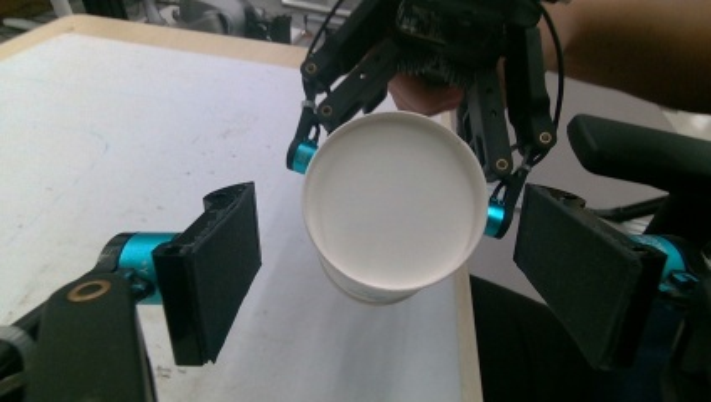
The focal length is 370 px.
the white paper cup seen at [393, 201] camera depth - 0.116 metres
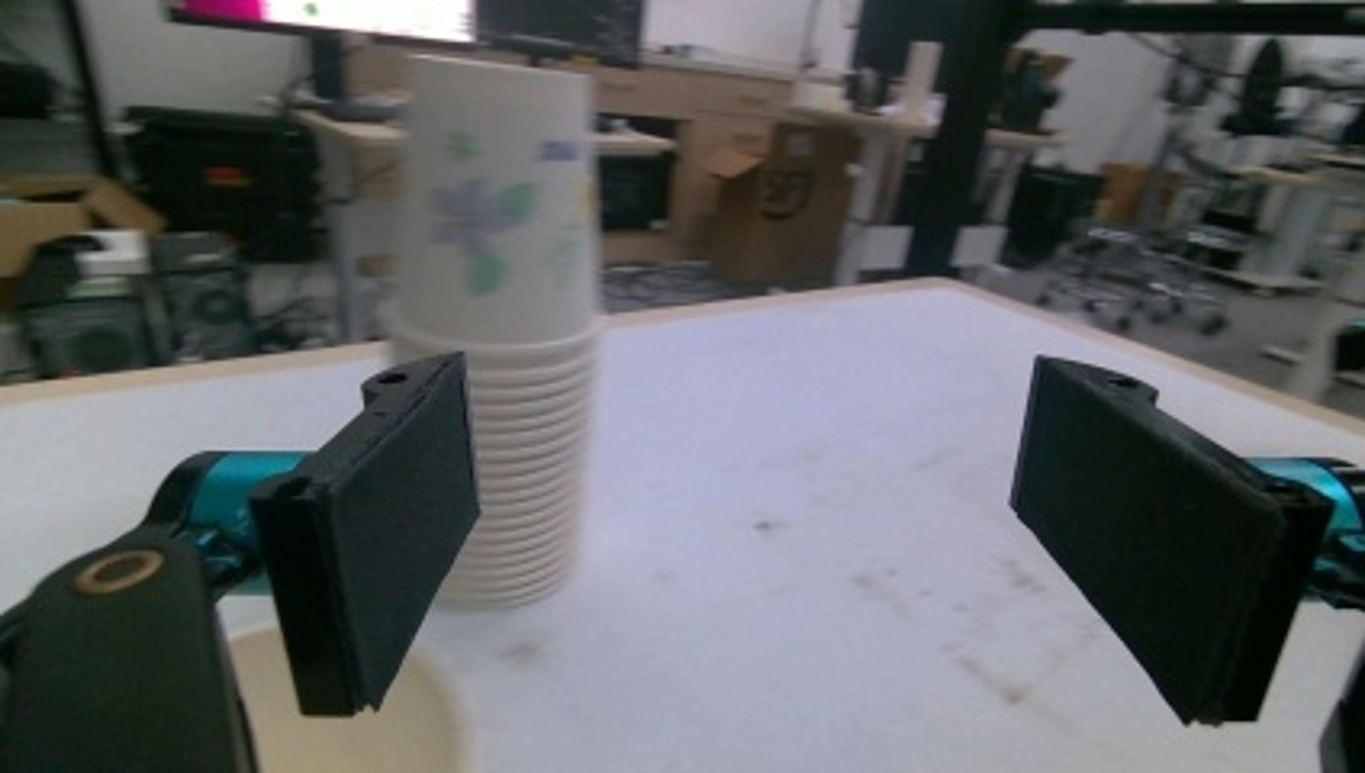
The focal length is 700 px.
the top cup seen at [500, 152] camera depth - 0.195 metres
